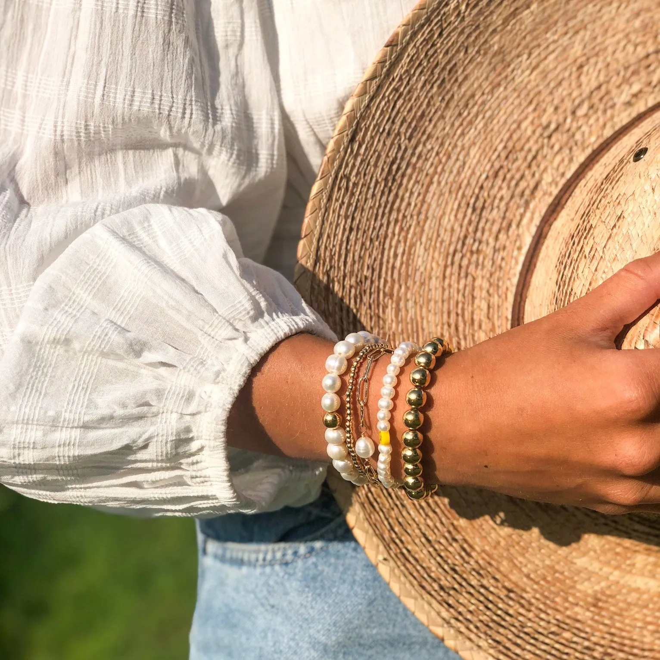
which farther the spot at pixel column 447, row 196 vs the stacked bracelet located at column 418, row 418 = spot at pixel column 447, row 196
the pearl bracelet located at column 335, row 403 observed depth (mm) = 415
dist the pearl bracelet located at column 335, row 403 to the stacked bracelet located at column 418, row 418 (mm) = 35
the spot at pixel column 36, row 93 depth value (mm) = 450
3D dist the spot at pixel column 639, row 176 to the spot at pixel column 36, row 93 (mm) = 264
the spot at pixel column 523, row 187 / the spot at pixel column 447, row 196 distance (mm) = 36
